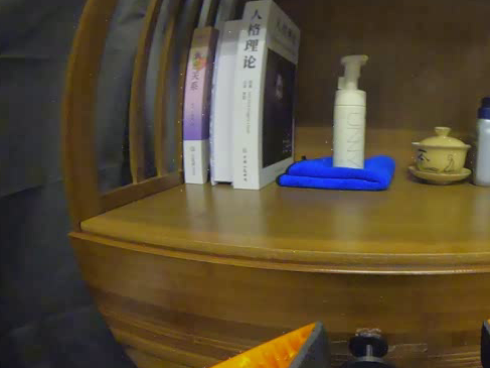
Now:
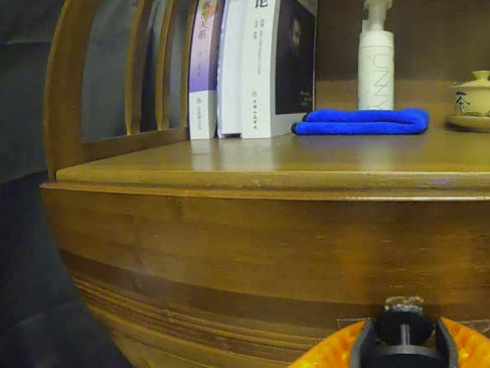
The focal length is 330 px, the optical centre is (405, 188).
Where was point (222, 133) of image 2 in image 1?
[215, 180]
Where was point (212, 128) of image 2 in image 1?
[205, 175]
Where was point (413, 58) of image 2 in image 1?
[383, 107]
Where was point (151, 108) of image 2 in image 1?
[151, 155]
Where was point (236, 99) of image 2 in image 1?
[228, 153]
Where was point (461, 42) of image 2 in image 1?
[428, 88]
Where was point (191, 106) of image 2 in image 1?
[186, 153]
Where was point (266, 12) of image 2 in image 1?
[253, 73]
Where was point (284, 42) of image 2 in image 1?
[269, 100]
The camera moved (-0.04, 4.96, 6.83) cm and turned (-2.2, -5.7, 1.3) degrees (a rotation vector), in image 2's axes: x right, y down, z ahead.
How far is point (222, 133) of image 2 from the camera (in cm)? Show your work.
Match in image 1: (215, 180)
Lens distortion: too large to triangulate
Depth by eye ≈ 33.0 cm
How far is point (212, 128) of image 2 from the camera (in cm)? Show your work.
Match in image 1: (205, 175)
Lens distortion: too large to triangulate
Depth by eye ≈ 33.5 cm
